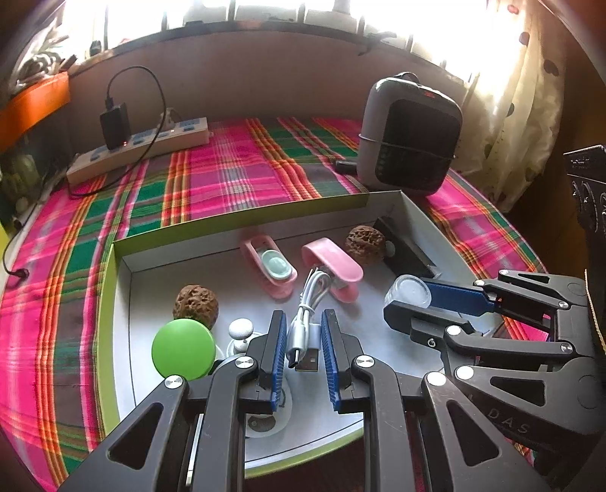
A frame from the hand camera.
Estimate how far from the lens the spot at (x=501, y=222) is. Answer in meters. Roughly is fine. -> It's roughly 0.28 m from the lens.
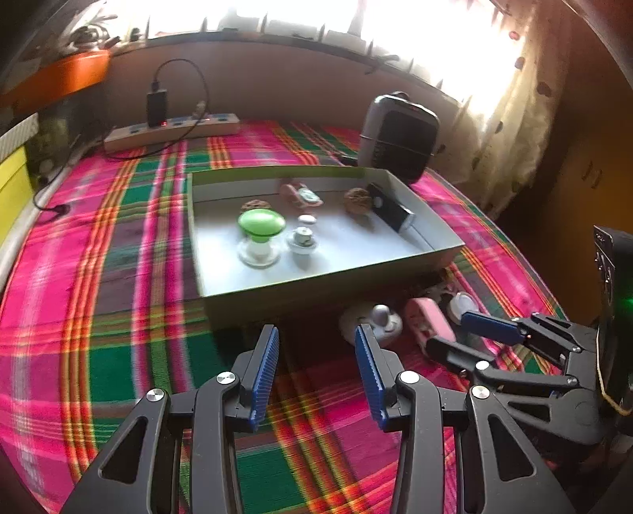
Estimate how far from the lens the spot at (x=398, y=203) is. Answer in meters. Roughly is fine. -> It's roughly 0.25 m from the lens.
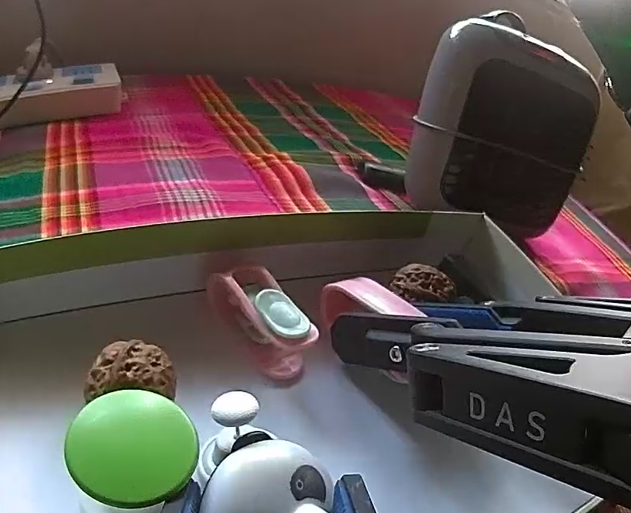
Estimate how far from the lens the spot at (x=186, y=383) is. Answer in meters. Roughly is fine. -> It's roughly 0.15 m from the lens.
